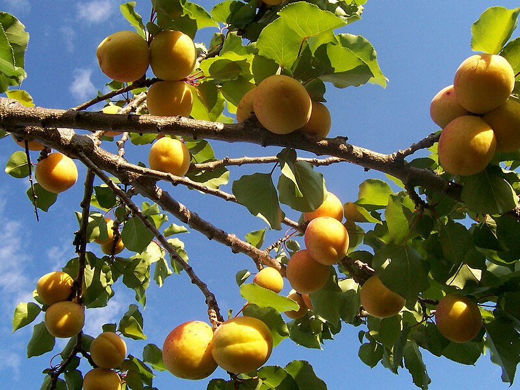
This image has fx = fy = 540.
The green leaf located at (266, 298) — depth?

438 millimeters

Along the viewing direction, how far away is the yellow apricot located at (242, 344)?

413 millimeters

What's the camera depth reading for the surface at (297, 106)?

432 millimeters

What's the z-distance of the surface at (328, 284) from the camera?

566 millimeters

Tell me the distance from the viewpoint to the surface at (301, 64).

466 millimeters

